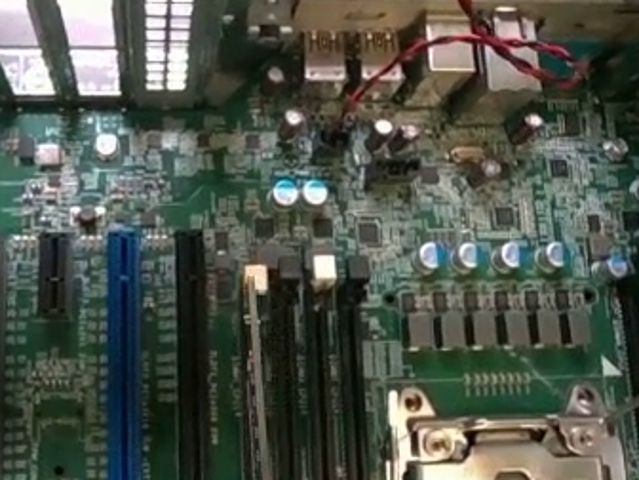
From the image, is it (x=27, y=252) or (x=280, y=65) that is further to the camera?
(x=280, y=65)

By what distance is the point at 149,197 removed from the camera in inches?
9.14

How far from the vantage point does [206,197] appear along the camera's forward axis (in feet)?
0.774

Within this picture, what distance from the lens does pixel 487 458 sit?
23.2 cm

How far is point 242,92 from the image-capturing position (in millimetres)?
246

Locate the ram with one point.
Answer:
(259, 412)

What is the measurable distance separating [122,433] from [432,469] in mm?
93

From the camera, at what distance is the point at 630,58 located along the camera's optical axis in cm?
25.9

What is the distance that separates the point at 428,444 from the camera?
0.751 feet

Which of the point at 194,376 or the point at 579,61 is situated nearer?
the point at 194,376

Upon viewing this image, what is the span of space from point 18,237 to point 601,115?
19.9cm

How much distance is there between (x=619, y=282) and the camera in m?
0.257

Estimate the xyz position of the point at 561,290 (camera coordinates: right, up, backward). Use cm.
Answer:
(7.7, -1.6, -25.3)

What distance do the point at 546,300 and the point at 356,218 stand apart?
66 mm

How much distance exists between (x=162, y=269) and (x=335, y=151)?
6.8 cm

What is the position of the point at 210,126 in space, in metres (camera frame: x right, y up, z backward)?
(-0.036, 0.037, -0.242)

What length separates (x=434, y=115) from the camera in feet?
0.848

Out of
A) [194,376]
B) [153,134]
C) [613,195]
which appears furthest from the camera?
[613,195]
